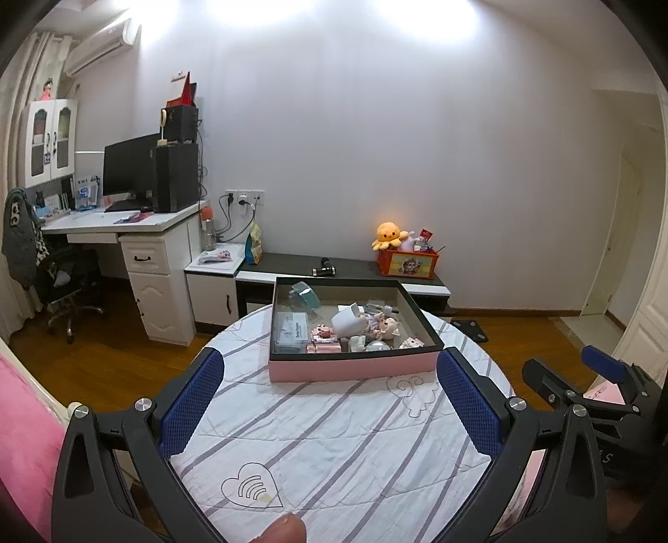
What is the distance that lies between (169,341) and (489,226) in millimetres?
2227

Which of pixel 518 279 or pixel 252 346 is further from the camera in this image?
pixel 518 279

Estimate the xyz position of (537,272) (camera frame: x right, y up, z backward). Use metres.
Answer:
(1.845, 0.019, -1.712)

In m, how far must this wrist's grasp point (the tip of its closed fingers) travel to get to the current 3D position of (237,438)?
0.242

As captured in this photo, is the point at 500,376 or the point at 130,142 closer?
the point at 500,376

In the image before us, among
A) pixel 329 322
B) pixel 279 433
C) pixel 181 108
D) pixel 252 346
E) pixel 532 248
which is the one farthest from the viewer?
pixel 532 248

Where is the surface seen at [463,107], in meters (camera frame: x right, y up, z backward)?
(0.860, 1.055, -1.210)

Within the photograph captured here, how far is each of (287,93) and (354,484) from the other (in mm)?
1623

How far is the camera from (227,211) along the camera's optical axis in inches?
57.95

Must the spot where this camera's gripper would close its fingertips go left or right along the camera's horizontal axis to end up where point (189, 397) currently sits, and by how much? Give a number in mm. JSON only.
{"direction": "left", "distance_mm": 50}

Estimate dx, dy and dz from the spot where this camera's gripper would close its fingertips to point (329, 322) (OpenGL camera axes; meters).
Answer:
(0.003, -0.060, -0.374)

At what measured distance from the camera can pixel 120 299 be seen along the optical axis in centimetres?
154.2

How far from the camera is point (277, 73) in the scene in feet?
3.716

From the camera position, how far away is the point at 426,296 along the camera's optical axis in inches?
52.08

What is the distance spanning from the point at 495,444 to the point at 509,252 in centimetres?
209.0

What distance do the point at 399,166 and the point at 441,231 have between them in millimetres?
512

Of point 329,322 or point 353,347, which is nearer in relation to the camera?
point 353,347

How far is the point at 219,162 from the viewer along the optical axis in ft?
4.443

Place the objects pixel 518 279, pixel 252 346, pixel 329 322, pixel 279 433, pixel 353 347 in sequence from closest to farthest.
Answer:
pixel 279 433
pixel 353 347
pixel 252 346
pixel 329 322
pixel 518 279

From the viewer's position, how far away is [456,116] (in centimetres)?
123.9

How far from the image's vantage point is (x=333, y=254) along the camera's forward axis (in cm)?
162.6

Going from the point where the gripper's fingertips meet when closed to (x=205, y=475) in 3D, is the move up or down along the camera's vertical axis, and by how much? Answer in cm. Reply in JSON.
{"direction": "down", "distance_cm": 19.6}

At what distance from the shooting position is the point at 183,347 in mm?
1283

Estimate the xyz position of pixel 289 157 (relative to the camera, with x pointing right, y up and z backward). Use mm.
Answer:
(-223, 674, -1367)

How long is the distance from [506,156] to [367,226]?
114.6 centimetres

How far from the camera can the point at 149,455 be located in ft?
0.143

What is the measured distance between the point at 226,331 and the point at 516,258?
6.880 feet
